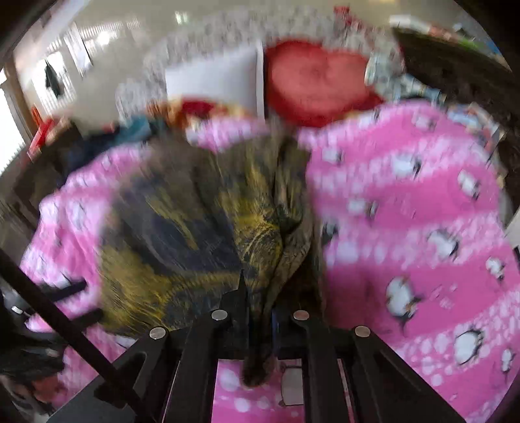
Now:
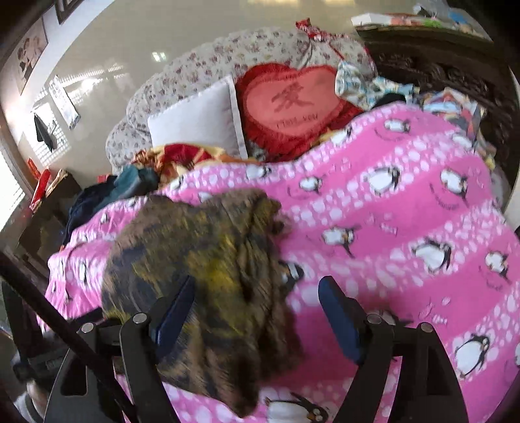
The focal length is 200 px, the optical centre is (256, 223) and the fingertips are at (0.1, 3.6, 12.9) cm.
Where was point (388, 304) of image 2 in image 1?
[408, 277]
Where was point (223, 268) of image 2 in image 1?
[255, 207]
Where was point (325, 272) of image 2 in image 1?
[346, 235]
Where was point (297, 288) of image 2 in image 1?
[332, 240]
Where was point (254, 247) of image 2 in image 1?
[295, 179]
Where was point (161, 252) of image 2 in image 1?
[186, 188]
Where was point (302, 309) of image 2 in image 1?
[334, 264]
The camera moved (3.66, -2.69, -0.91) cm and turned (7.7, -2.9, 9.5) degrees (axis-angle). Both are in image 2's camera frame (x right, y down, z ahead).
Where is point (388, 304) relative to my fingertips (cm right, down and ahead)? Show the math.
Same point in image 1: (408, 277)
Lens distortion: too large to triangulate
Depth: about 13.4 cm
Right of the camera: about 11.3 cm
Down from the camera: about 6.9 cm
Offset = (right, down, depth) - fingertips = (11.3, 6.9, 13.4) - (0.1, 3.6, 12.9) = (11.2, 3.3, 0.5) cm
Would closing now pinch that exact spot? no
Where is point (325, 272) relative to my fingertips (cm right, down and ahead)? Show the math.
Same point in image 1: (346, 235)
Lens distortion: too large to triangulate
Depth: about 15.8 cm
Right of the camera: about 5.8 cm
Down from the camera: about 4.1 cm
Offset = (right, down, depth) - fingertips = (5.8, 4.1, 15.8) - (0.1, 3.6, 12.9) = (5.7, 0.5, 2.9) cm
Would closing now pinch that exact spot? no
